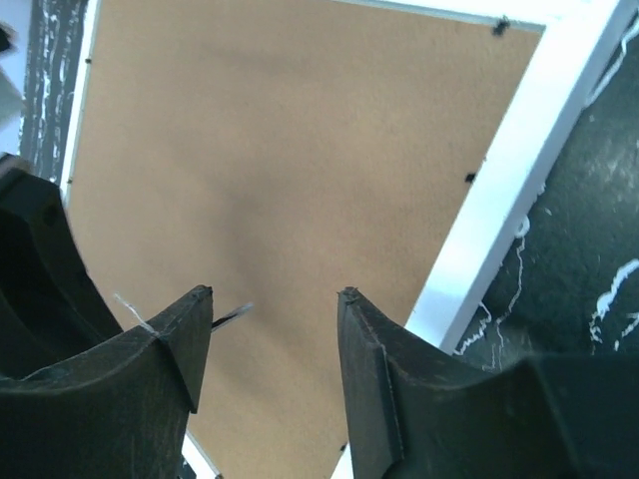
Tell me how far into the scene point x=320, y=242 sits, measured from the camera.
roughly 23.7 cm

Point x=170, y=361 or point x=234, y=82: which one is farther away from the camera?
point x=234, y=82

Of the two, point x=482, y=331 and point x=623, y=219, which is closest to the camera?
point x=623, y=219

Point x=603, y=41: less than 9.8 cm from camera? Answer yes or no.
no

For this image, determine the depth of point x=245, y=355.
roughly 27.9 cm

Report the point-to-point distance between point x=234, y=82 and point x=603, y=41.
roughly 20.2 cm

